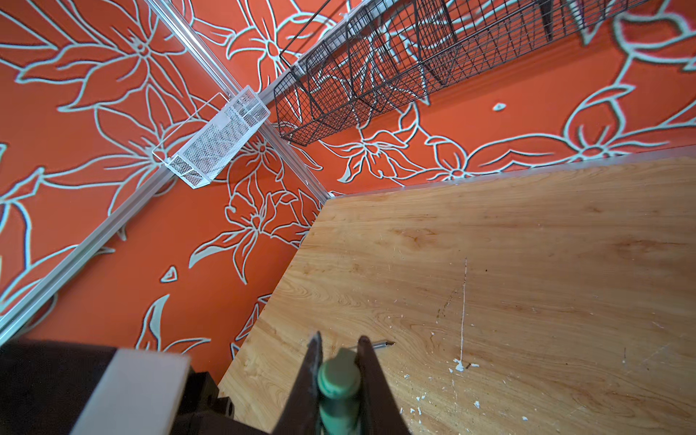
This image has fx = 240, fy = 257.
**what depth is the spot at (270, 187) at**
It's 83.0 centimetres away.

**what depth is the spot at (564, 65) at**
It's 37.2 centimetres away.

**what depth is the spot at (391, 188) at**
It's 75.5 centimetres away.

